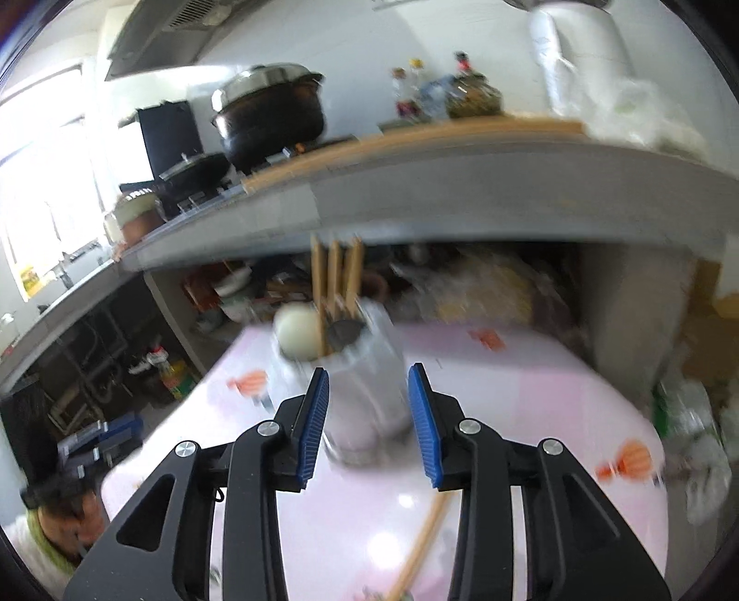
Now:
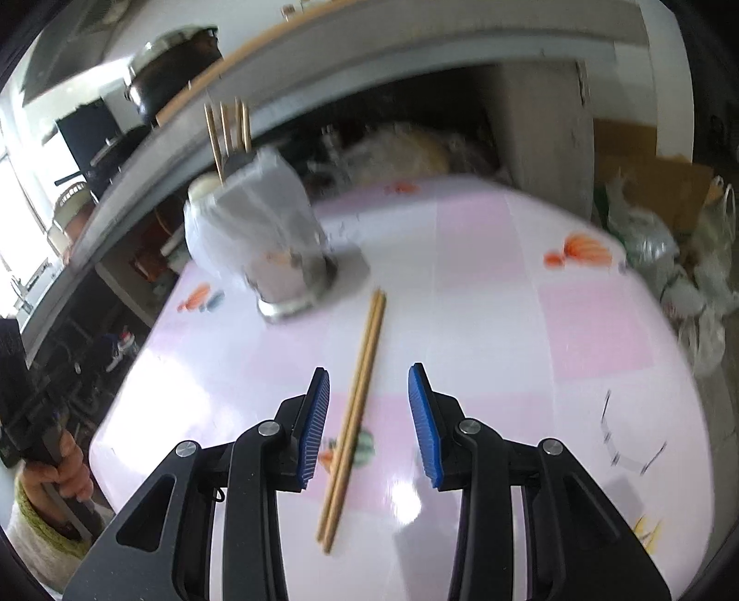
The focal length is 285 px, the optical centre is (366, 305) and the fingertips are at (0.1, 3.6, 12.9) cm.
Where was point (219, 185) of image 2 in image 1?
[317, 344]
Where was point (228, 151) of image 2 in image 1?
[335, 313]
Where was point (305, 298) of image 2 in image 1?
[375, 456]
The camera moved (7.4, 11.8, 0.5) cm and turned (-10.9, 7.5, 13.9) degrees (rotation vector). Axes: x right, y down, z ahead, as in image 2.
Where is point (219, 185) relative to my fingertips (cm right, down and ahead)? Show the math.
In image 1: (317, 344)
Lens distortion: too large to triangulate
Estimated depth ≈ 25.8 cm
Right of the camera ≈ -15.8 cm
Down from the camera ≈ -13.0 cm
Offset = (right, down, depth) - fingertips = (-15.8, -13.0, 25.8) - (0.1, 3.6, 12.9) = (-15.9, -16.6, 12.9) cm
Is that point where the fingertips would close? no
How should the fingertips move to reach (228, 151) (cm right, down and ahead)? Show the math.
In image 1: (335, 313)
Lens distortion: too large to triangulate
Estimated depth ≈ 22.4 cm
Right of the camera ≈ -13.4 cm
Down from the camera ≈ -15.0 cm
Offset = (right, down, depth) - fingertips = (-13.4, -15.0, 22.4) - (0.1, 3.6, 12.9) = (-13.5, -18.6, 9.5) cm
Is that point where the fingertips would close? no
